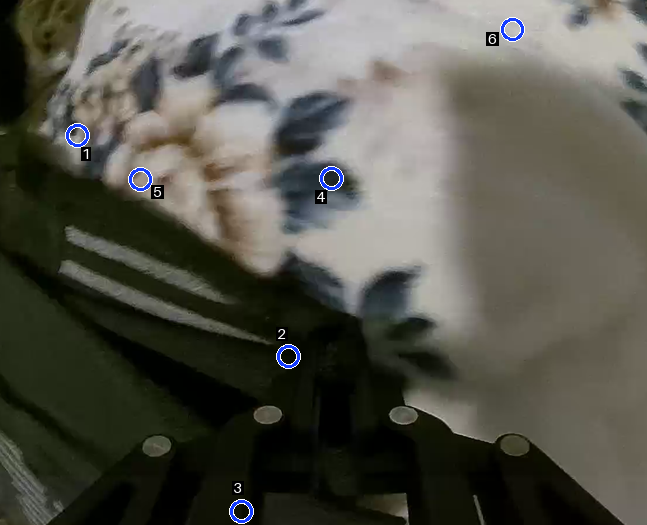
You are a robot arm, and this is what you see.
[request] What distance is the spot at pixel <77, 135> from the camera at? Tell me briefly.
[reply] Its depth is about 16.3 cm.
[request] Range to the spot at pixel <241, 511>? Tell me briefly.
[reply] Around 5.3 cm.
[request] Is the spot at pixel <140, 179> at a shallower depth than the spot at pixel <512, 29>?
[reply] No.
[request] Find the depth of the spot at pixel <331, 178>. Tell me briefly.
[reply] I'd say 12.1 cm.
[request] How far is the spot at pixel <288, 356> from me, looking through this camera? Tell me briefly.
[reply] Its depth is about 13.0 cm.
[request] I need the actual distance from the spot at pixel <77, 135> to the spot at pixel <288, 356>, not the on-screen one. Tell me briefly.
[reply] Roughly 17.0 cm in a straight line.
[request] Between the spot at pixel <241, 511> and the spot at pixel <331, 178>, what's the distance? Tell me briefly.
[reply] ~10.1 cm
